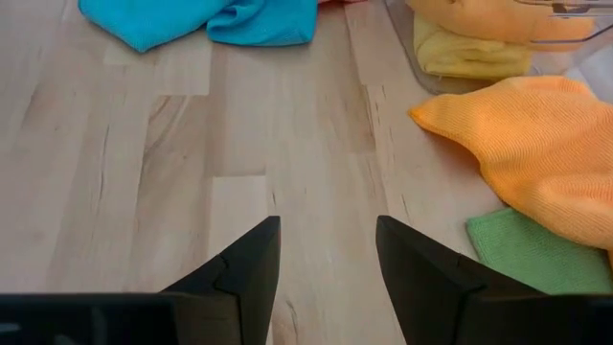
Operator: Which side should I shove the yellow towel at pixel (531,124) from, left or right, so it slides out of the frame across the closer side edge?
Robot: left
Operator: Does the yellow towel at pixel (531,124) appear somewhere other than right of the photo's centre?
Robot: no
